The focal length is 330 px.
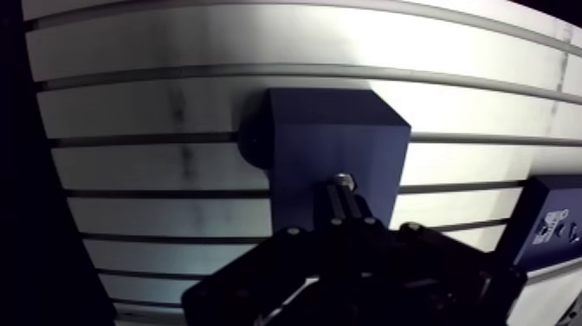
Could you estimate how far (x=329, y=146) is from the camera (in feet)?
0.568

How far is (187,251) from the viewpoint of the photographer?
0.295 m

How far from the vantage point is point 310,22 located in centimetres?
20.5

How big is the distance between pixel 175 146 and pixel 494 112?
0.873ft

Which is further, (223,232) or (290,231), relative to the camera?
(223,232)

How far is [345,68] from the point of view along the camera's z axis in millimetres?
228

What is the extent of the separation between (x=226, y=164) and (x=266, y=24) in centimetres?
10.8

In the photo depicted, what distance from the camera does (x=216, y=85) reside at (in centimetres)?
22.3

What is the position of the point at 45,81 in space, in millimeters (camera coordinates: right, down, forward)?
(-189, -69, 215)

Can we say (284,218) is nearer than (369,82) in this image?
Yes

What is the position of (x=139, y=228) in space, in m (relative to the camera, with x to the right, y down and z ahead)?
(-0.126, 0.056, 0.279)

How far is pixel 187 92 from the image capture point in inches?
8.78

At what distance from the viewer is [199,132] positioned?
0.239m

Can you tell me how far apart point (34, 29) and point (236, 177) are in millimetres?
208

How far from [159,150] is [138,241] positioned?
0.103 metres

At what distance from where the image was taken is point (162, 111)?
0.750 feet

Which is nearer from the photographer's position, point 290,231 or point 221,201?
point 290,231
